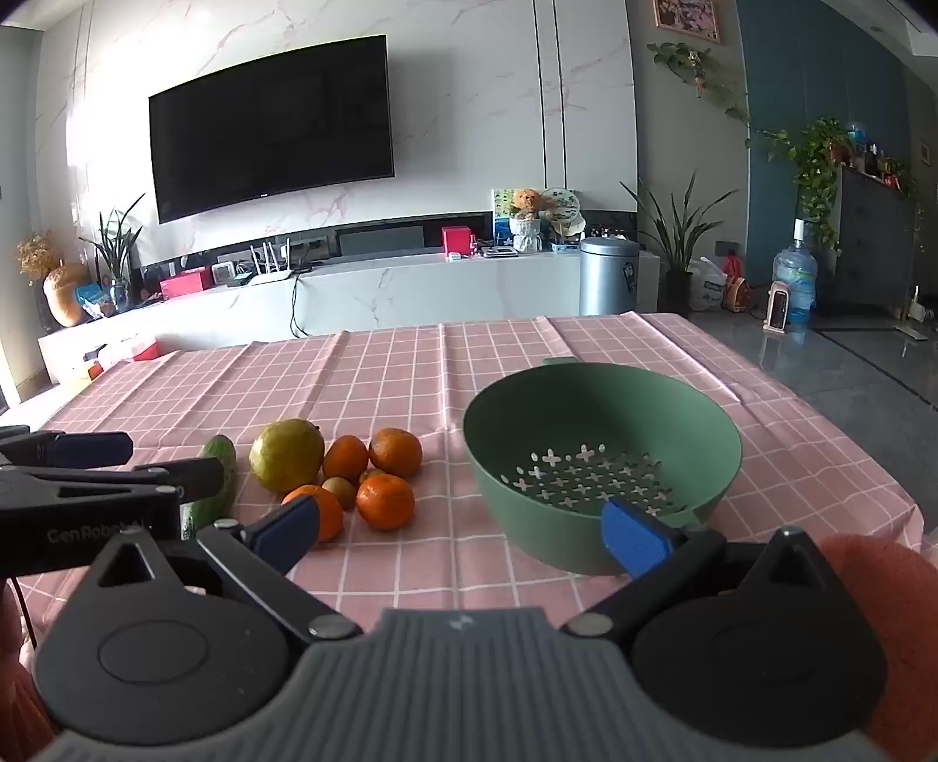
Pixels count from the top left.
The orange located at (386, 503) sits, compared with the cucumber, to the right in the photo.
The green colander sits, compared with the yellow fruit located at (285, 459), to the right in the photo.
